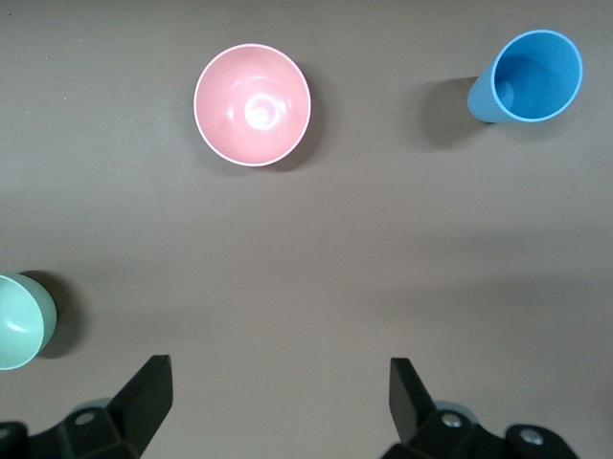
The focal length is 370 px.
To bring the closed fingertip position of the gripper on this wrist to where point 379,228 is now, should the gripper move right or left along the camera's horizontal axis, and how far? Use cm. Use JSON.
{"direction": "right", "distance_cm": 10.3}

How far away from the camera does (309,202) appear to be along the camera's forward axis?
487mm

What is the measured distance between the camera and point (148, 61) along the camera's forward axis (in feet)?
1.567

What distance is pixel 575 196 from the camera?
1.509ft

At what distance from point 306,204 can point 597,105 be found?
0.372m

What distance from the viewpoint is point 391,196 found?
0.478 m

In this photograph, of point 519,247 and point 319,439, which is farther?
point 319,439

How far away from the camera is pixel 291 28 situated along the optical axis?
0.458m

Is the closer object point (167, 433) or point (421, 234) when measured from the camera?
point (421, 234)

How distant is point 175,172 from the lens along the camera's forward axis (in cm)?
49.6

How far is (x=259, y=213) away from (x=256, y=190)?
1.21 inches

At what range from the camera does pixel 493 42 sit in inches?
17.40

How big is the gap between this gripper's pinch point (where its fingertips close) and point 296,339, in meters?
0.364

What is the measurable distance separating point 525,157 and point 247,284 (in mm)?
394

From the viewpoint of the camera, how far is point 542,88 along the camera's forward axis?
15.44 inches

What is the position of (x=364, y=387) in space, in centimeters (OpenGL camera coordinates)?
(7.8, -22.0, -51.9)

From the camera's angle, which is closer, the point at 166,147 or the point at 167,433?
the point at 166,147

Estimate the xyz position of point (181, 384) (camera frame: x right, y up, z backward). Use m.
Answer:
(-0.187, -0.226, -0.540)

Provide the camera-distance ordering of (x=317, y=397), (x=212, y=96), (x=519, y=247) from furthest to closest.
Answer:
(x=317, y=397) → (x=519, y=247) → (x=212, y=96)

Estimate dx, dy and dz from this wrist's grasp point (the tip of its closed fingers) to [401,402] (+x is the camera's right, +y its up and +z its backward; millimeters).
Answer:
(43, 0, 35)

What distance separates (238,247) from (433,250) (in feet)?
0.847

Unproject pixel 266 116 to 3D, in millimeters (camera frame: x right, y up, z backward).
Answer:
(-54, 146, -470)

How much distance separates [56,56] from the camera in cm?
48.6

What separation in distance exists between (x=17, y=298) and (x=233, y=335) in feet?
1.035

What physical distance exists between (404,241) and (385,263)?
0.126 ft

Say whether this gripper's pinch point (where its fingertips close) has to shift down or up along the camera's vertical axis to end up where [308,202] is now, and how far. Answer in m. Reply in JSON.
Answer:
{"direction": "up", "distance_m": 0.098}

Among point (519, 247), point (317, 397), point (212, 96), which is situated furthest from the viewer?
point (317, 397)
